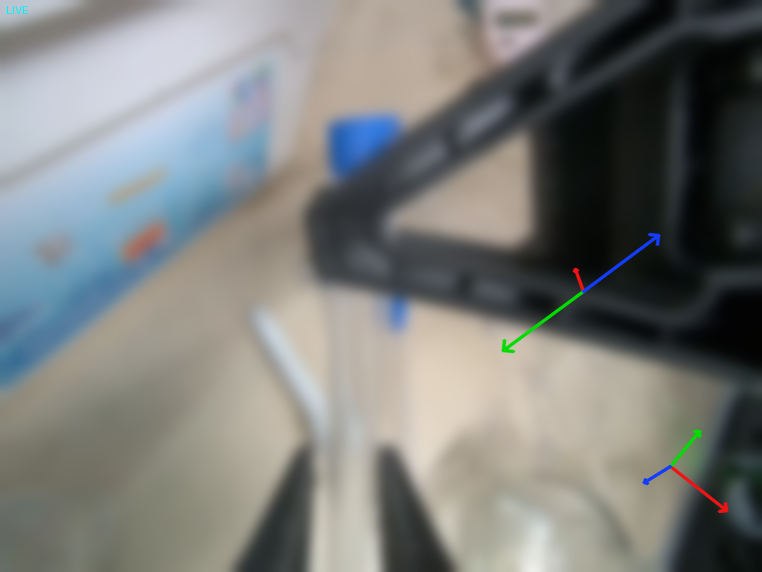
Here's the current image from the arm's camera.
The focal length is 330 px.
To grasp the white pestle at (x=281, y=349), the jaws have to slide left.
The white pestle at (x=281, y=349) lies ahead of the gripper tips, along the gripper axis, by 10.8 cm.
